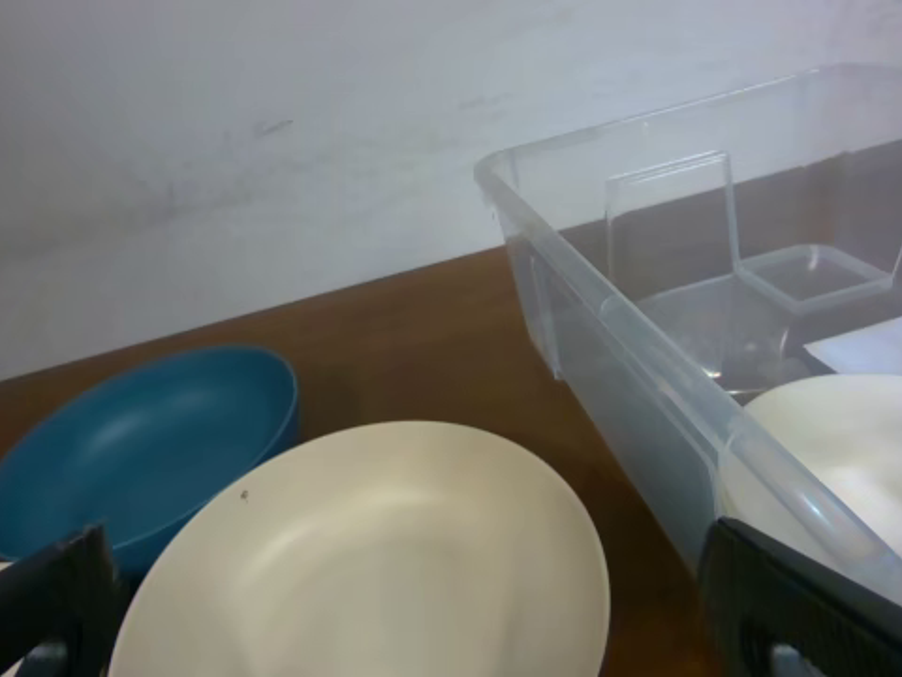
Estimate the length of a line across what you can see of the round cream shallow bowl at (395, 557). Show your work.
True span ≈ 19.6 cm
Opposite edges: (166, 549), (600, 549)
Span in pixels = 600 − 166 = 434 px
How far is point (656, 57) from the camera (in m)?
0.563
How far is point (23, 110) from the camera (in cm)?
50.6
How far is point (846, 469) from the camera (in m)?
0.258
